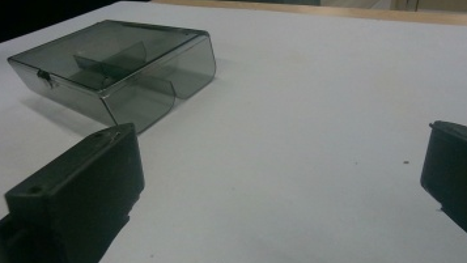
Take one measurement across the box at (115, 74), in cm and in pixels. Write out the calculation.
Physical size ≈ 20.6 cm
Edges: (9, 63), (205, 84)
Size in the image = √((205 − 9)² + (84 − 63)²) = 197 px
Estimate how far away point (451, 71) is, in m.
0.257
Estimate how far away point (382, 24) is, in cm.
36.2
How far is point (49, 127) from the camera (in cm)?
27.3
